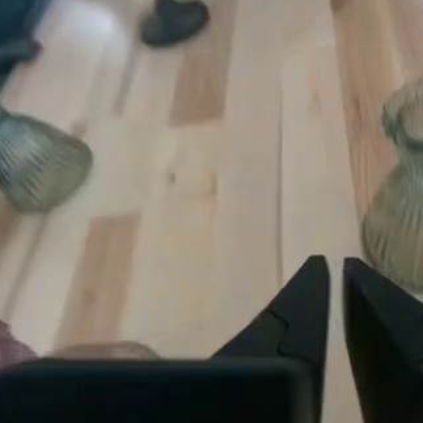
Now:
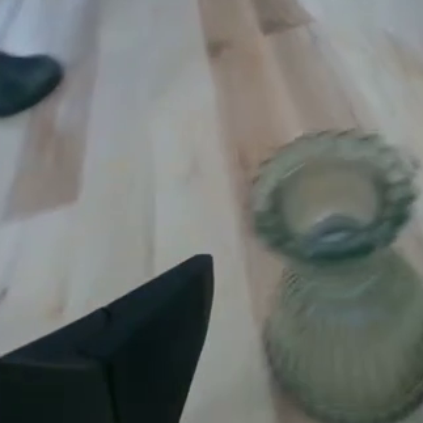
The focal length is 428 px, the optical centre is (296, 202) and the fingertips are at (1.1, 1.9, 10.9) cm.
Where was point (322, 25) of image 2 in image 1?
out of view
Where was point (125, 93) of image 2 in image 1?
[259, 36]
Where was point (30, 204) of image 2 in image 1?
[188, 116]
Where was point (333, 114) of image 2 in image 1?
out of view
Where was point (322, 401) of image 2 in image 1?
[401, 270]
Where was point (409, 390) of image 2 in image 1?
out of view
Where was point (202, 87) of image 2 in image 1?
[325, 37]
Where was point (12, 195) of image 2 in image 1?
[174, 108]
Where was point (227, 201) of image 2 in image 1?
[341, 131]
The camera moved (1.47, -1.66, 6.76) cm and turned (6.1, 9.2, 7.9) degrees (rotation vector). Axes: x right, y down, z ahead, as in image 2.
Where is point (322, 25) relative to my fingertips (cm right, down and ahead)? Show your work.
Same point in image 1: out of view, so can't triangulate
Estimated depth ~ 31.2 cm
Right of the camera = (x - centre x) * depth / focal length = (322 - 296) * 31.2 / 428 = 1.9 cm
Down from the camera = (y - centre y) * depth / focal length = (25 - 202) * 31.2 / 428 = -12.9 cm
Offset = (right, down, depth) - fingertips = (1.9, -12.9, 31.2) - (1.1, 1.9, 10.9) = (0.8, -14.8, 20.3) cm
Between the fingers? no
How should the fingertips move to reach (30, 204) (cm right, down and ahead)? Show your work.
Same point in image 1: (188, 116)
Lens distortion: small
With the camera's turn undone = (188, 116) rotated by (-6.1, -9.2, -7.9) degrees = (105, 180)
Disparity in x = 105 - 30 = 75 px
Pixels from centre = 105 - 296 = -191 px
Depth = (focal length * move right - pixels from centre * move ahead) / disparity = (428 * 1.47 - (-191) * 6.76) / 75 = (629.16 - (-1291.16)) / 75 = 1920.32 / 75 = 25.6 cm
Right of the camera = (x - centre x) * depth / focal length = (30 - 296) * 25.6 / 428 = -15.9 cm
Down from the camera = (y - centre y) * depth / focal length = (204 - 202) * 25.6 / 428 = 0.1 cm
Offset = (right, down, depth) - fingertips = (-15.9, 0.1, 25.6) - (1.1, 1.9, 10.9) = (-17.0, -1.8, 14.7) cm
Between the fingers? no
